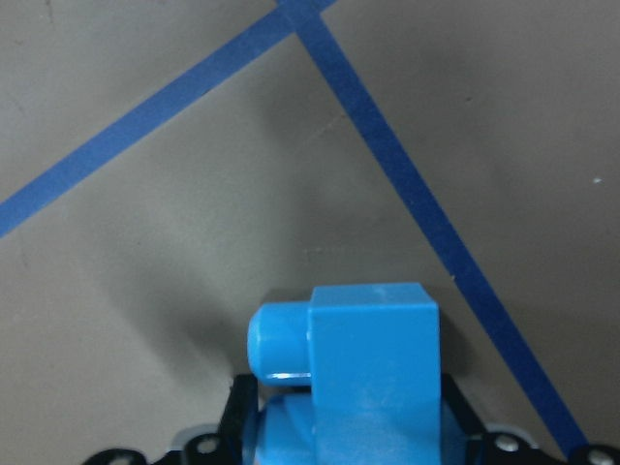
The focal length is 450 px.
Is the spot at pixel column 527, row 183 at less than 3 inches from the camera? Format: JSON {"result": false}
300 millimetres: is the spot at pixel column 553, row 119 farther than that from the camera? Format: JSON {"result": false}
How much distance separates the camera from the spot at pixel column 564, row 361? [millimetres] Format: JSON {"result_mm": 162}
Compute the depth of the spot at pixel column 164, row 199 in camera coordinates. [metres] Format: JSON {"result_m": 0.160}
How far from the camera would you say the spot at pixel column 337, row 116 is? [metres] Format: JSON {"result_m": 0.156}
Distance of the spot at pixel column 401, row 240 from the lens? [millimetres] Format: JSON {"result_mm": 159}
